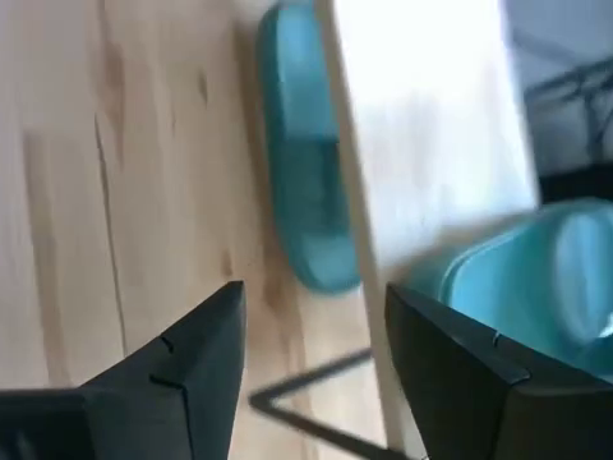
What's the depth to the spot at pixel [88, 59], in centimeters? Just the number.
27.1
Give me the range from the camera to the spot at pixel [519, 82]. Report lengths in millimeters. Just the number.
2574
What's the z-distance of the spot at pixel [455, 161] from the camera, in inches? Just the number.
10.3
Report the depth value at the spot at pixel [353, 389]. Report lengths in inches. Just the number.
15.0
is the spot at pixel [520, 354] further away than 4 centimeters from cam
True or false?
True
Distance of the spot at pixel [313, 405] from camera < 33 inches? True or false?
True
